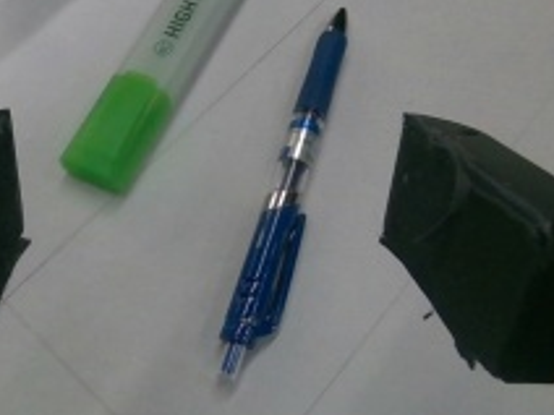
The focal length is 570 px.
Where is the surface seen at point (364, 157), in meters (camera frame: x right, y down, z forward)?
(0.030, -0.018, 0.210)

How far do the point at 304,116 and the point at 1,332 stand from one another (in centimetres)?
12.5

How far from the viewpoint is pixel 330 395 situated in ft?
0.566

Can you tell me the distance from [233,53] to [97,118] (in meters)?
0.064

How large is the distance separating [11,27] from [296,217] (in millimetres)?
143

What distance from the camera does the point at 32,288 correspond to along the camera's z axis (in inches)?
6.85

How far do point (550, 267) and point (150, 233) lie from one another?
0.131 metres

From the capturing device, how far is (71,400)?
161 millimetres

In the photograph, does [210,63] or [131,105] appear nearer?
[131,105]

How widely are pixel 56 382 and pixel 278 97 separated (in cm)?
12.8

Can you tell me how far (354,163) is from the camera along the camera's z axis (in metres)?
0.209

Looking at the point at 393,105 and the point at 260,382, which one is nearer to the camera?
the point at 260,382

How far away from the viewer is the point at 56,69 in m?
0.213

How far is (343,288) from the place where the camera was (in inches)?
7.38

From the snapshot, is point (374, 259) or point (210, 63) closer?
point (374, 259)

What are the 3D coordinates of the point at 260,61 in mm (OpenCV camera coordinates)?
(-7, -57, 224)

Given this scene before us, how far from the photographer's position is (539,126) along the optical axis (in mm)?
224

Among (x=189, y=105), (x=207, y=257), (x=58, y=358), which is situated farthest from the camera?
(x=189, y=105)

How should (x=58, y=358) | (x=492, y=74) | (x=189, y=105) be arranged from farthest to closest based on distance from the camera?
(x=492, y=74) → (x=189, y=105) → (x=58, y=358)

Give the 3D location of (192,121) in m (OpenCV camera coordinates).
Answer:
(-0.032, -0.032, 0.209)

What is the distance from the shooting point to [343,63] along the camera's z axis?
0.748 feet

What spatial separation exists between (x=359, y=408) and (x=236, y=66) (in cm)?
13.0

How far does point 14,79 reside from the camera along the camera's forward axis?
0.208 meters
